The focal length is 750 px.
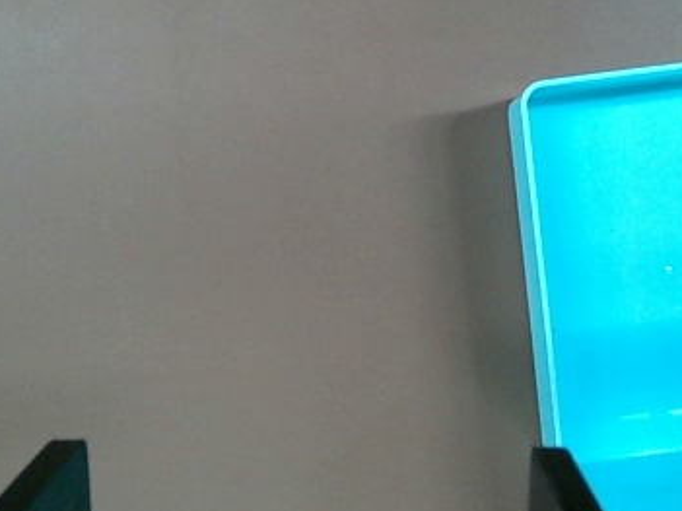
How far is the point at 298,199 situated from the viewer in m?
0.586

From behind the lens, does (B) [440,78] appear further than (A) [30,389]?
No

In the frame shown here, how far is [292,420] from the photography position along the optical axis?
62.2 cm

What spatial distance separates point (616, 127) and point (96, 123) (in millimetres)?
402

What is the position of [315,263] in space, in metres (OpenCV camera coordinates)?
(-0.019, 0.005, 0.596)

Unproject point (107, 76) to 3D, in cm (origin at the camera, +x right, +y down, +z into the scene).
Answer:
(-17.9, -13.8, 57.4)

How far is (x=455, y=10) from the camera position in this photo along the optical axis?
0.554m

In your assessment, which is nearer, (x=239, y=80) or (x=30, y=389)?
(x=239, y=80)

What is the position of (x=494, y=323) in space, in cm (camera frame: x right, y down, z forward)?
(12.2, 5.3, 60.0)

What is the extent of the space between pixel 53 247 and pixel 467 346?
13.25 inches

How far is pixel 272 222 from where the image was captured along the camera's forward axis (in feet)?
1.938

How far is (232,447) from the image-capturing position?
0.628 m

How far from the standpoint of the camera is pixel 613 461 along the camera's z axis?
616 millimetres

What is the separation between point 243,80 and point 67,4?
5.77 inches

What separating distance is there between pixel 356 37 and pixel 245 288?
0.701ft

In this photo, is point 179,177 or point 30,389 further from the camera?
point 30,389

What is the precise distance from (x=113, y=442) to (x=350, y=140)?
0.311m

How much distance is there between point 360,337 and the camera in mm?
606

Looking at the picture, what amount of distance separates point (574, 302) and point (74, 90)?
423 mm

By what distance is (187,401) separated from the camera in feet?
2.039

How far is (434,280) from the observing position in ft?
1.952
